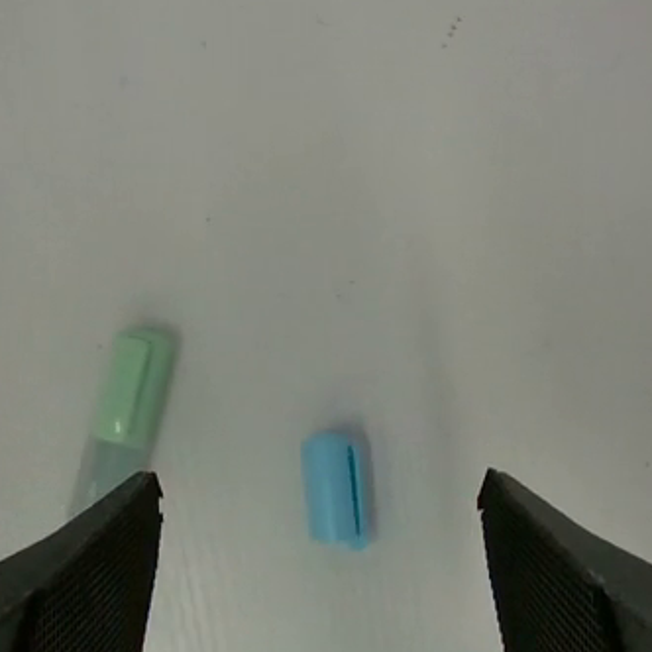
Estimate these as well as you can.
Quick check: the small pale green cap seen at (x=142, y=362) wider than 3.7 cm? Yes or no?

no

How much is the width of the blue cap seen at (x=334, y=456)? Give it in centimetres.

2.4

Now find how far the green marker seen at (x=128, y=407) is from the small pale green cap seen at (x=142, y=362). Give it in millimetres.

18

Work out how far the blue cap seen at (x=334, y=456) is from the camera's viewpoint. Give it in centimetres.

28.4

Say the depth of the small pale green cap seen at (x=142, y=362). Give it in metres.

0.297

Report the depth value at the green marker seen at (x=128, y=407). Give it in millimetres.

296

